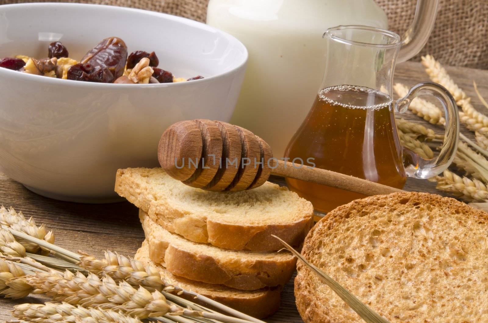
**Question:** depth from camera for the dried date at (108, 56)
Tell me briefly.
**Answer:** That's 45.5cm.

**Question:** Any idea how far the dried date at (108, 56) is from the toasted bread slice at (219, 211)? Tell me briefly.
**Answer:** That's roughly 11.6cm.

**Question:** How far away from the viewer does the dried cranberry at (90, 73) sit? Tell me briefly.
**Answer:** Around 43.6cm.

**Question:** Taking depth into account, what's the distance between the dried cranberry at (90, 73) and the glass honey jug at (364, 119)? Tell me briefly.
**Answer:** Close to 15.0cm.

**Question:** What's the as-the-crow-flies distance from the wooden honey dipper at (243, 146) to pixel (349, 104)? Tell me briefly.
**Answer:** My estimate is 7.0cm.

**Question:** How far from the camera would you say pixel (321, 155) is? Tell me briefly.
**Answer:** The camera is 44.6cm from pixel (321, 155).

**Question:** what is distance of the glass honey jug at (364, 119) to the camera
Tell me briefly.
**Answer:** It's roughly 43.9cm from the lens.

